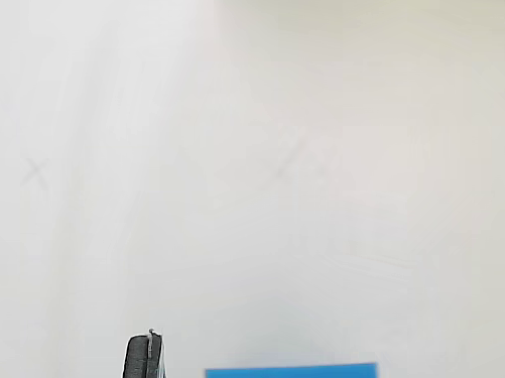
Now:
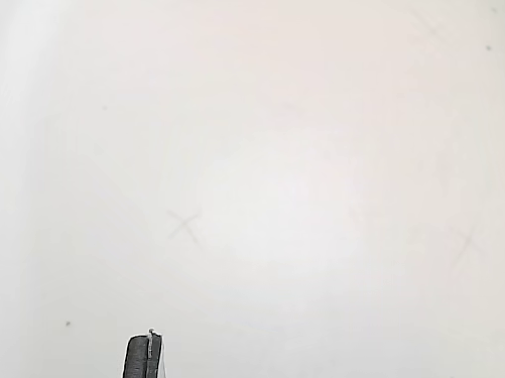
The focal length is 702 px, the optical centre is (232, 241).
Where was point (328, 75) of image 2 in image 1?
[425, 266]
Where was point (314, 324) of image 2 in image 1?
out of view
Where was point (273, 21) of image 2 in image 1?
[365, 203]
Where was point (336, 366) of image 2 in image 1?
out of view
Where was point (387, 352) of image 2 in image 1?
out of view
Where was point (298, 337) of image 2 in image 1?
out of view
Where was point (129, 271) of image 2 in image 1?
out of view
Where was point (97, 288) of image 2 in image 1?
out of view
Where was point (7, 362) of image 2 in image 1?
out of view
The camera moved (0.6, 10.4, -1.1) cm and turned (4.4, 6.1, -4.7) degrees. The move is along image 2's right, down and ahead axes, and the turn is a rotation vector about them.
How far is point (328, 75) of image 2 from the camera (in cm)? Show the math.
Match in image 1: (425, 266)
Lens distortion: too large to triangulate
Depth by eye ≈ 27.8 cm
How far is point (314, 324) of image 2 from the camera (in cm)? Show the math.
Match in image 1: out of view, so can't triangulate
Depth by eye ≈ 23.5 cm
